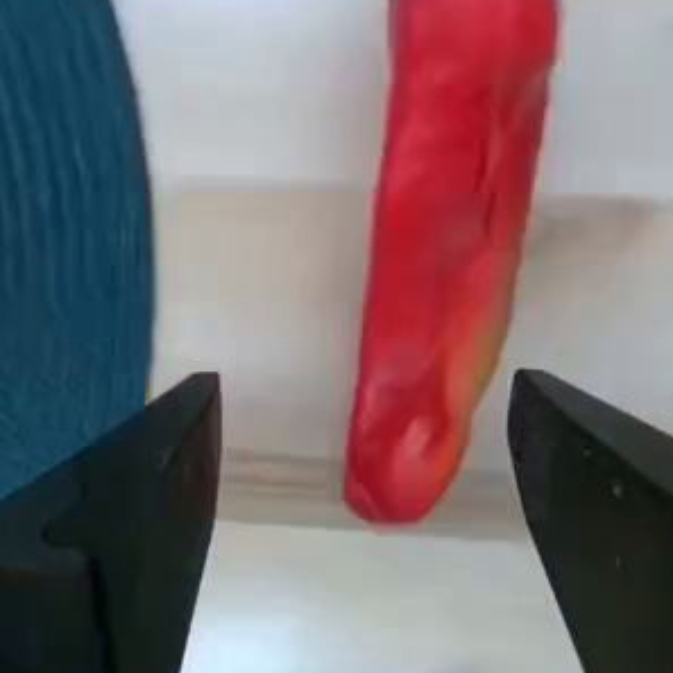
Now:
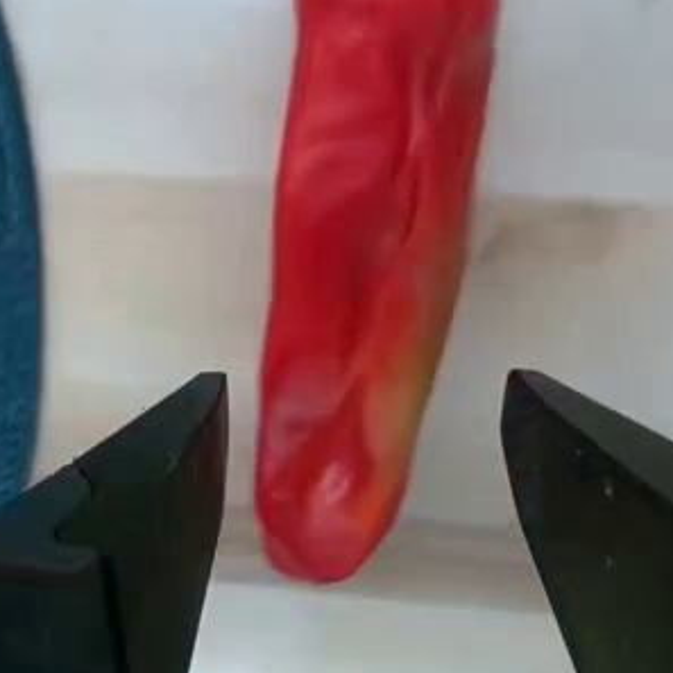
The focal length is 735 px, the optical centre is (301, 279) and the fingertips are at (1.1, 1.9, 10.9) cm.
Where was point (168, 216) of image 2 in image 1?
[265, 215]
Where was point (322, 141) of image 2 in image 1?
[417, 160]
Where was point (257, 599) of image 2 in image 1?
[326, 539]
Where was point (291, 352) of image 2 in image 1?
[387, 330]
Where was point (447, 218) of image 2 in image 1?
[517, 221]
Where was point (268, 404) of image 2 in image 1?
[365, 373]
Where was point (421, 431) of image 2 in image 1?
[485, 395]
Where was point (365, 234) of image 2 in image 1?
[451, 234]
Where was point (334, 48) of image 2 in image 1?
[426, 83]
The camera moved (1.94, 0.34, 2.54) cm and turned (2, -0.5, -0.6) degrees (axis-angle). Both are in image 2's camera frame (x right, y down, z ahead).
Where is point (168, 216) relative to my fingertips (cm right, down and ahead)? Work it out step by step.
Match in image 1: (265, 215)
Lens distortion: small
With the camera's turn undone = (265, 215) rotated by (-2, 0.5, 0.6) degrees = (272, 240)
Shift in x = 272 - 168 = 104 px
Pixels from centre = 272 - 301 = -29 px
Depth = (focal length * move right - pixels from centre * move ahead) / shift = (735 * 1.94 - (-29) * 2.54) / 104 = (1425.9 - (-73.66)) / 104 = 1499.56 / 104 = 14.4 cm
Right of the camera = (x - centre x) * depth / focal length = (168 - 301) * 14.4 / 735 = -2.6 cm
Down from the camera = (y - centre y) * depth / focal length = (216 - 279) * 14.4 / 735 = -1.2 cm
From the fingertips = (right, down, depth) - fingertips = (-2.6, -1.2, 14.4) - (1.1, 1.9, 10.9) = (-3.7, -3.1, 3.5) cm
Is that point where the fingertips would close? no
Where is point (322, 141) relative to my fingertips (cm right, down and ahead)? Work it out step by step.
Match in image 1: (417, 160)
Lens distortion: small
With the camera's turn undone = (417, 160) rotated by (-2, 0.5, 0.6) degrees = (424, 187)
Shift in x = 424 - 322 = 102 px
Pixels from centre = 424 - 301 = 123 px
Depth = (focal length * move right - pixels from centre * move ahead) / shift = (735 * 1.94 - 123 * 2.54) / 102 = (1425.9 - 312.42) / 102 = 1113.48 / 102 = 10.9 cm
Right of the camera = (x - centre x) * depth / focal length = (322 - 301) * 10.9 / 735 = 0.3 cm
Down from the camera = (y - centre y) * depth / focal length = (141 - 279) * 10.9 / 735 = -2.0 cm
From the fingertips = (right, down, depth) - fingertips = (0.3, -2.0, 10.9) - (1.1, 1.9, 10.9) = (-0.8, -3.9, 0.0) cm
Is that point where the fingertips would close? no
